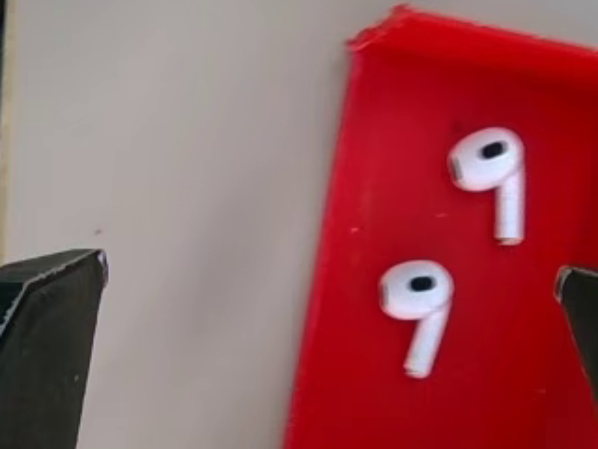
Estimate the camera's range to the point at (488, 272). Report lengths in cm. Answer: Roughly 20.4 cm
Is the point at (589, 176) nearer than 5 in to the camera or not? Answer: Nope
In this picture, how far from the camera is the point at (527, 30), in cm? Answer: Roughly 20.1 cm
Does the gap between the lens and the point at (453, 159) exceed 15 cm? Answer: Yep
